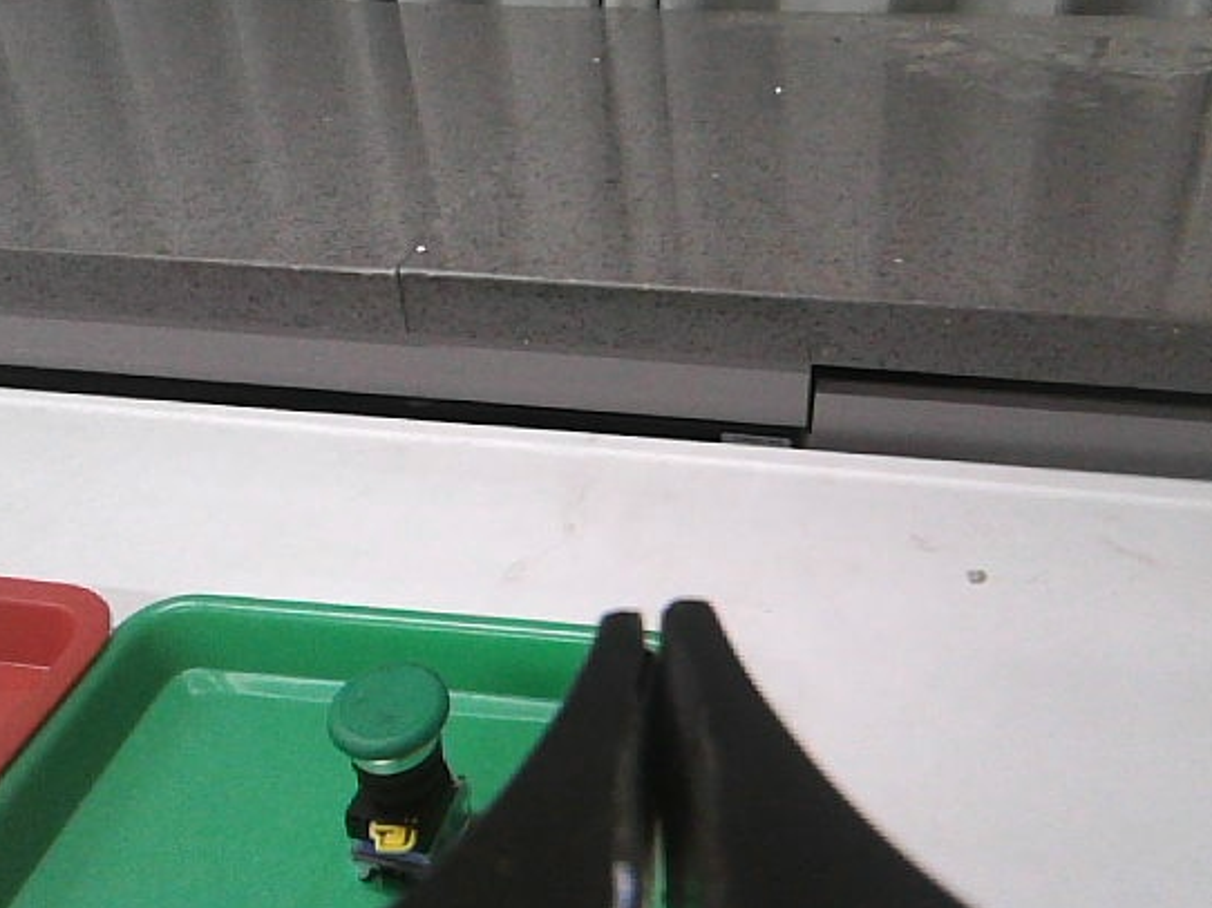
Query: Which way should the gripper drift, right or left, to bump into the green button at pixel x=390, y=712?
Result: Left
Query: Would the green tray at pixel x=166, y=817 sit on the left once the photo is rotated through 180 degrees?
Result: No
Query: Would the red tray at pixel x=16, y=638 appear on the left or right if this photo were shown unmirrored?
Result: Left
